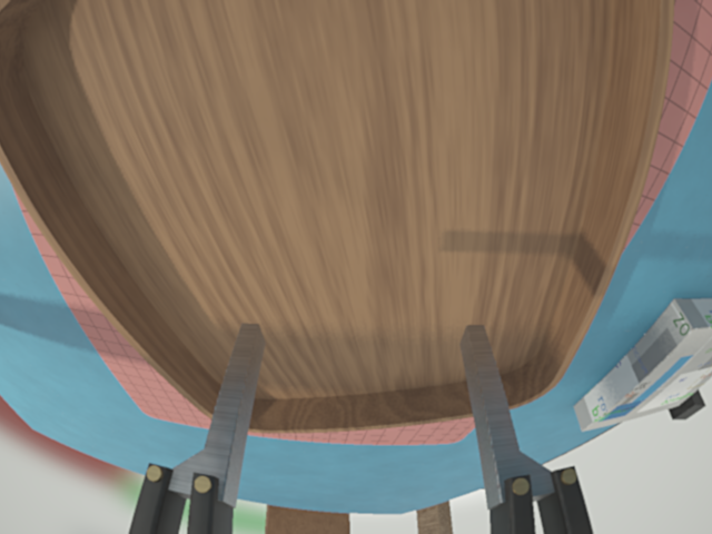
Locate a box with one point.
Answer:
[671, 359]

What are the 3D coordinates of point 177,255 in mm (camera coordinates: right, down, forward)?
(-92, -6, 166)

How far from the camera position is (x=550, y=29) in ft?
0.306

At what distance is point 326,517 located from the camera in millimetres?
1264

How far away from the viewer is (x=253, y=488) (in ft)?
1.853

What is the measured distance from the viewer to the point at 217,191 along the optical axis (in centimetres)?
14.2

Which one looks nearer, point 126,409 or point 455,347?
point 455,347

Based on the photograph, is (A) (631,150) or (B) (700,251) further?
(B) (700,251)

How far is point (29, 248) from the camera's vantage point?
16.4 cm

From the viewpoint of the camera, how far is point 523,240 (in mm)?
160

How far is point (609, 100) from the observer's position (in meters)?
0.106

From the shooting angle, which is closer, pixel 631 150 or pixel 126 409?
pixel 631 150

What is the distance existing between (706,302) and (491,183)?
0.269 meters

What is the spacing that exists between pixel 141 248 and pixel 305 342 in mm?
111

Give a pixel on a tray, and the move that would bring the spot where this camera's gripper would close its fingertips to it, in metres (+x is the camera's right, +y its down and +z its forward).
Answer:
(333, 184), offset (-0.012, -0.057, 0.021)

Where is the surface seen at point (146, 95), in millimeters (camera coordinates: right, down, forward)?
(-82, -67, 110)

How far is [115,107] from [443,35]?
130 mm

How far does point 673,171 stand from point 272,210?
0.687ft

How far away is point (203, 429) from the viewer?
0.344m
